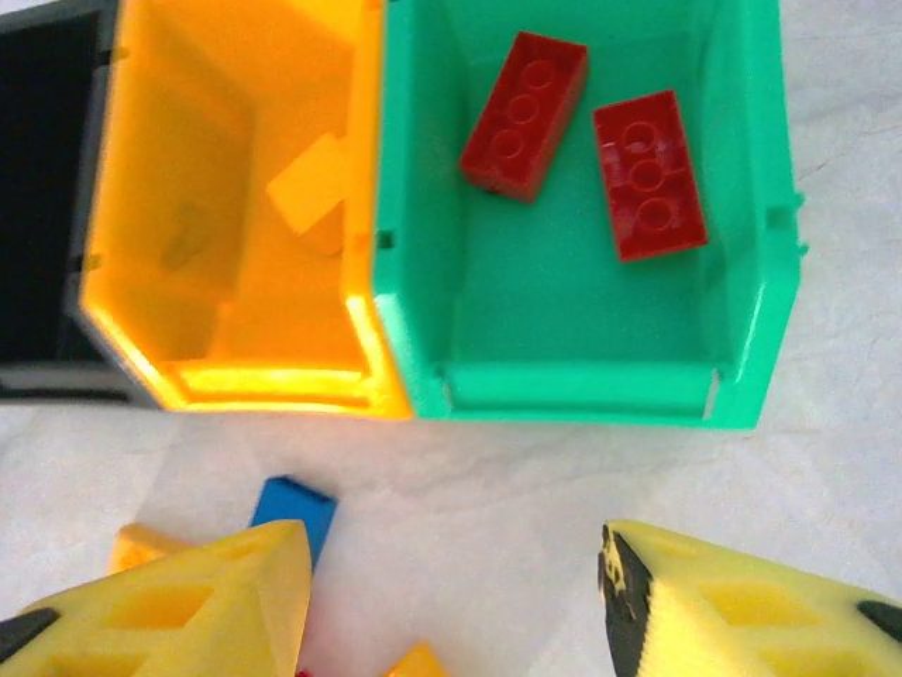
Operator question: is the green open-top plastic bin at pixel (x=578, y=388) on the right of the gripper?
yes
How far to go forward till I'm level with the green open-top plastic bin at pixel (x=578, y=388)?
Roughly 97 mm.
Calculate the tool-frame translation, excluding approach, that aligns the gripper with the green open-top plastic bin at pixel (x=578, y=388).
Right: 44 mm, down: 27 mm.
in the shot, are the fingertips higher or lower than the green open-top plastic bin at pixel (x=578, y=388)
Lower.
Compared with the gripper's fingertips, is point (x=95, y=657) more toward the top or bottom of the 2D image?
Bottom.
